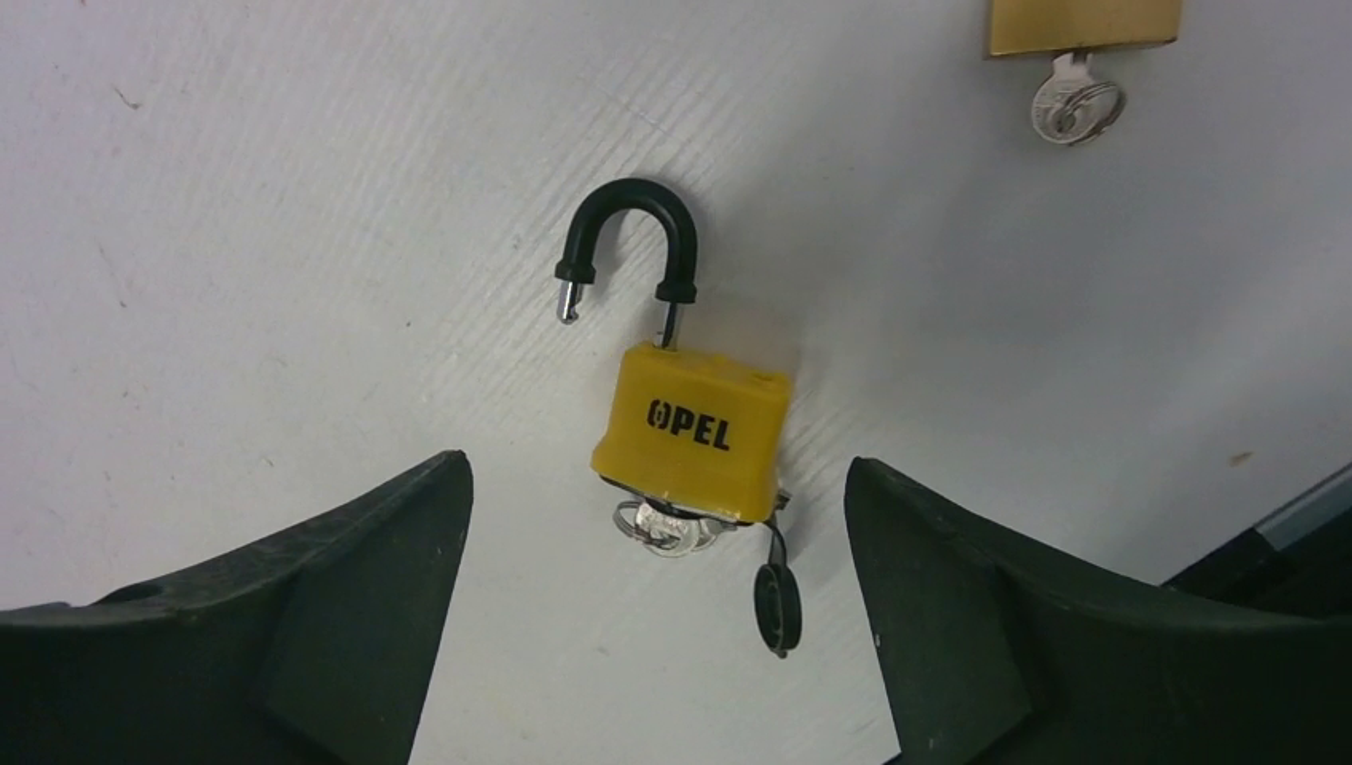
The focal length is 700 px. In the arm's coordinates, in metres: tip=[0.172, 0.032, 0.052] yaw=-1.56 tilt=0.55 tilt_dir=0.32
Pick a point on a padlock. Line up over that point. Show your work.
Padlock: at (687, 450)
Where the gripper would land: (677, 419)
Offset right in the picture ≈ 0.003 m
Offset up in the picture ≈ -0.007 m
Picture right, in the arm's axes = (cos(yaw), sin(yaw)) = (cos(-1.56), sin(-1.56)) = (0.011, -1.000)
Picture up, in the arm's axes = (-sin(yaw), cos(yaw)) = (1.000, 0.011)
Move = offset right × picture right + offset up × picture up = 0.003 × (0.011, -1.000) + (-0.007) × (1.000, 0.011) = (-0.007, -0.003) m
New position = tip + move = (0.172, 0.032) + (-0.007, -0.003) = (0.165, 0.029) m
Length of the move = √((-0.007)² + (-0.003)²) = 0.008 m
Already lined up (within 0.02 m)? 0.008 < 0.02, so yes
